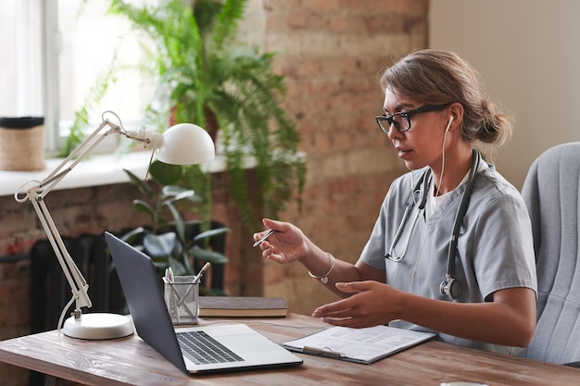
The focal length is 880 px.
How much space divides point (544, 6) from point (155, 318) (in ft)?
9.29

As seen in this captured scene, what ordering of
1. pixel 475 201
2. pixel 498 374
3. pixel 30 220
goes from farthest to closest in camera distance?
pixel 30 220 > pixel 475 201 > pixel 498 374

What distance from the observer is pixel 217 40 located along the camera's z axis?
3.28 meters

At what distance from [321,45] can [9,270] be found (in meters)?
1.73

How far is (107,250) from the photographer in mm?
2945

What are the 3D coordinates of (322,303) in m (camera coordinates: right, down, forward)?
(0.15, 0.51, 4.04)

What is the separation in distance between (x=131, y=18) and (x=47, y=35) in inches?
11.6

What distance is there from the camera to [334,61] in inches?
156

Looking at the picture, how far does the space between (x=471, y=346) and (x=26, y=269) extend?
1535 mm

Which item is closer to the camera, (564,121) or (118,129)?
(118,129)

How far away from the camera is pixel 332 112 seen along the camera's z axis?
3990mm

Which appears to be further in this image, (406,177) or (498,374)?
(406,177)

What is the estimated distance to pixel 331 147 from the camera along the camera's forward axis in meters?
4.00

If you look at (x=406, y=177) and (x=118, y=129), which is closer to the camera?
(x=118, y=129)

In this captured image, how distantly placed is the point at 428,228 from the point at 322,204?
69.9 inches

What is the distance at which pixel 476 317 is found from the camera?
1922mm

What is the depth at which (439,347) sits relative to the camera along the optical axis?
1.97 metres

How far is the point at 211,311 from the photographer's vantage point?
2.21 metres

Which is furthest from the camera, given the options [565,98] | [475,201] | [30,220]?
[565,98]

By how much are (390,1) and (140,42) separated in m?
1.48

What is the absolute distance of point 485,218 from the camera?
2.07 metres

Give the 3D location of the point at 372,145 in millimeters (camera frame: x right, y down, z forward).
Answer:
(403, -230, 4273)

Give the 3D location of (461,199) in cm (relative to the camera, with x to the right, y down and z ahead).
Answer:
(42, 2, 215)
